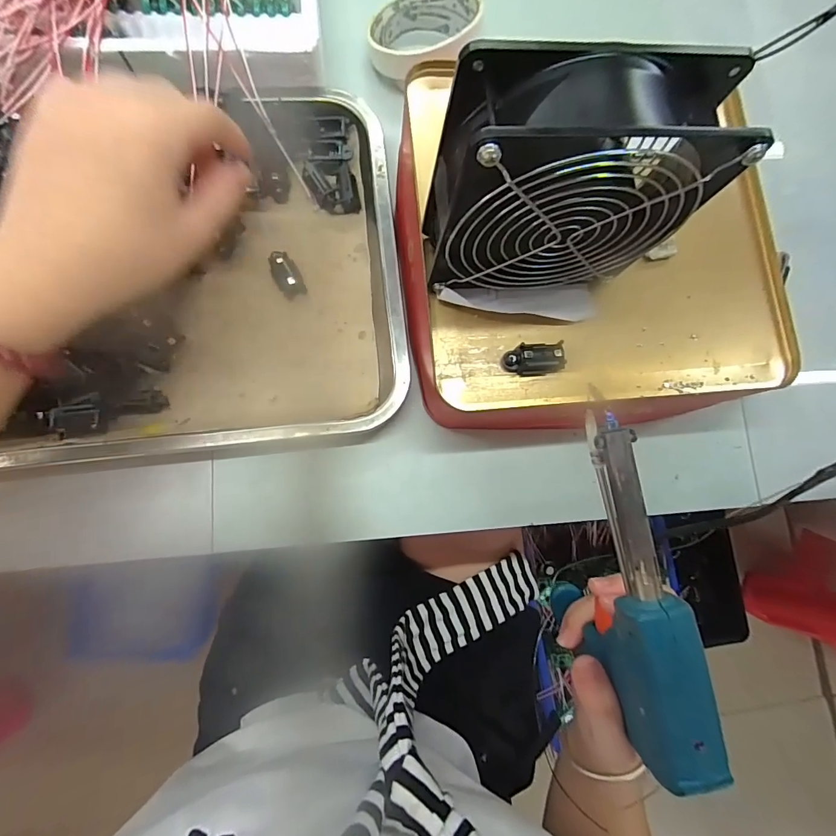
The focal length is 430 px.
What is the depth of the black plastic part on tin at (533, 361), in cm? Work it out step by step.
Endpoints: (500, 362), (565, 358)
True size ≈ 3.9 cm
Size in pixels = sqrt((565 - 500)^2 + (362 - 358)^2) = 65 px
Distance from the camera = focal length * true size / size in pixels = 430 * 3.9 / 65 = 25.8 cm
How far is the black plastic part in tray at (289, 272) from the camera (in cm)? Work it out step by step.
Endpoints: (273, 251), (296, 297)
True size ≈ 3.7 cm
Size in pixels = sqrt((296 - 273)^2 + (297 - 251)^2) = 51 px
Distance from the camera = focal length * true size / size in pixels = 430 * 3.7 / 51 = 31.2 cm
